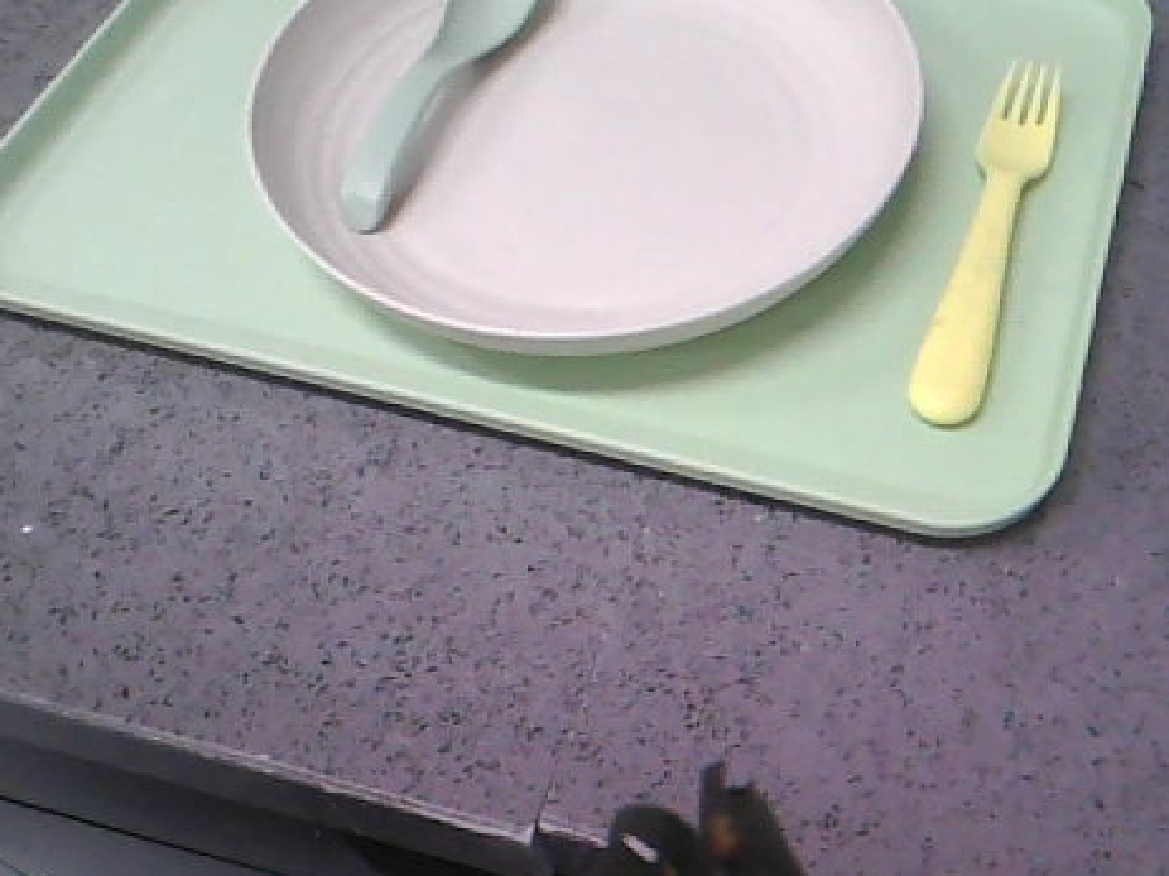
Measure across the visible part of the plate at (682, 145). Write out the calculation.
Actual size: about 21.0 cm
Edge pixels: (256, 166), (905, 166)
Size in the image = 905 - 256 = 649 px
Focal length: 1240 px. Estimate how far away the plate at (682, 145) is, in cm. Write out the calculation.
Distance from the camera = focal length * actual size / size in the image = 1240 * 21.0 / 649 = 40.1 cm
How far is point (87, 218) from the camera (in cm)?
43.6
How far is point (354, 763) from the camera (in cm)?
32.8
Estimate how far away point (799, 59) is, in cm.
45.5
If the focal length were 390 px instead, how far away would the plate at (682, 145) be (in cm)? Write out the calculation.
Distance from the camera = focal length * actual size / size in the image = 390 * 21.0 / 649 = 12.6 cm
